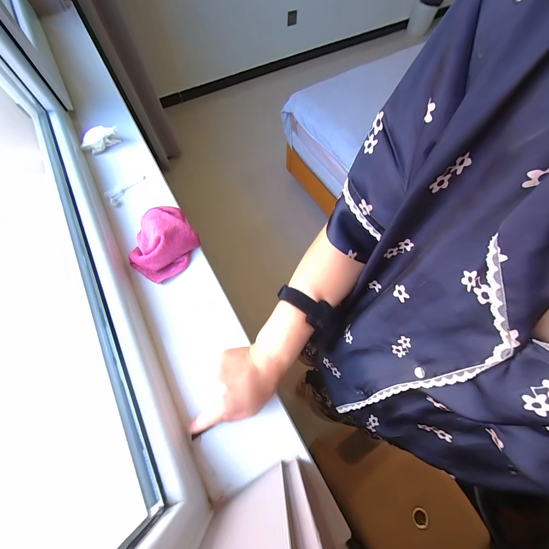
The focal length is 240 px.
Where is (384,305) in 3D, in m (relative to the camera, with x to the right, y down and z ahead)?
(0.121, 0.034, 0.263)

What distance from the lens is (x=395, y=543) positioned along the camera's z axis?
2.107 ft

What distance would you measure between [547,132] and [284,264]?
2566 millimetres

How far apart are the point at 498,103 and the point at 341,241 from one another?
17.1cm

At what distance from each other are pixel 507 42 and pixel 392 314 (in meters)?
0.212

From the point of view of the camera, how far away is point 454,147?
167 millimetres

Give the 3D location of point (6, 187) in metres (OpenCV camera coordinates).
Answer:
(-0.697, -0.226, 0.624)

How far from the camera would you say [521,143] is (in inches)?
5.74

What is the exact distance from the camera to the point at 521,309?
158mm

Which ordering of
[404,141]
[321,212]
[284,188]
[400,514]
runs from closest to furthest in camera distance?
[404,141] → [400,514] → [284,188] → [321,212]

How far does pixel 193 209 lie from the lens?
6.792 ft

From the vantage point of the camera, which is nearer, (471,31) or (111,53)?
(471,31)

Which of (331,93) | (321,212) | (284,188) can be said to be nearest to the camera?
(331,93)

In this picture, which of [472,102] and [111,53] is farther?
[111,53]

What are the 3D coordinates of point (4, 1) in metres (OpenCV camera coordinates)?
(-0.787, -0.797, 0.699)

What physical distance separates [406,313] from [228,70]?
2600 mm

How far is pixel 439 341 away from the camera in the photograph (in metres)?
0.225

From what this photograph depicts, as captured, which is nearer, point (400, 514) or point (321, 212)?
point (400, 514)

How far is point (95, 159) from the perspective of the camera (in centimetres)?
53.1

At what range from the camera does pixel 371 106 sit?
1.313 metres

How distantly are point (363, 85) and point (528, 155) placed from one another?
1.580m

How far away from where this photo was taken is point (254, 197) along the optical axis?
2.115 m

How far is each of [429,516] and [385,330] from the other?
29.57 inches
